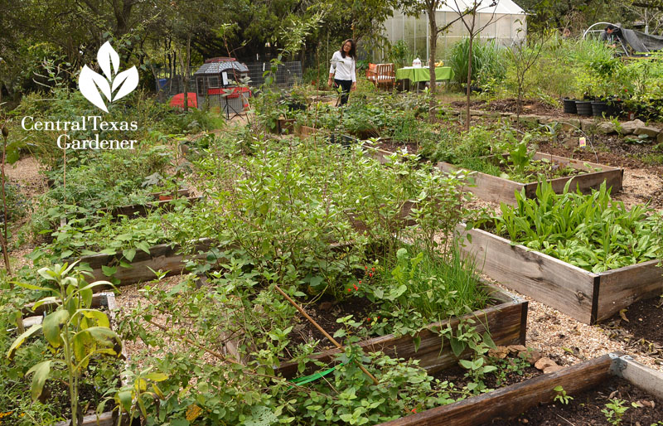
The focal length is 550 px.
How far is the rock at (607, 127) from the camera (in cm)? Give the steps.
Opposite edges: (596, 129), (616, 127)
Physical size ≈ 26.5 cm
Size in pixels = √((616 − 596)² + (129 − 127)²) = 20 px
Distance = focal length × physical size ÷ size in pixels = 550 × 26.5 ÷ 20 = 728.8 cm
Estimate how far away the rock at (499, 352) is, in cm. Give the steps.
Opposite edges: (488, 354), (509, 351)
Physical size ≈ 10.1 cm
Size in pixels = √((509 − 488)² + (354 − 351)²) = 21 px
Distance = focal length × physical size ÷ size in pixels = 550 × 10.1 ÷ 21 = 264.5 cm
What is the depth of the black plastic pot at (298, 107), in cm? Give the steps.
Opposite edges: (287, 106), (306, 106)
Physical size ≈ 31.0 cm
Size in pixels = 306 − 287 = 19 px
Distance = focal length × physical size ÷ size in pixels = 550 × 31.0 ÷ 19 = 897.4 cm
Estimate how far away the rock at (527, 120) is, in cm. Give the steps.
Opposite edges: (519, 119), (538, 119)
Physical size ≈ 30.1 cm
Size in pixels = 538 − 519 = 19 px
Distance = focal length × physical size ÷ size in pixels = 550 × 30.1 ÷ 19 = 871.3 cm
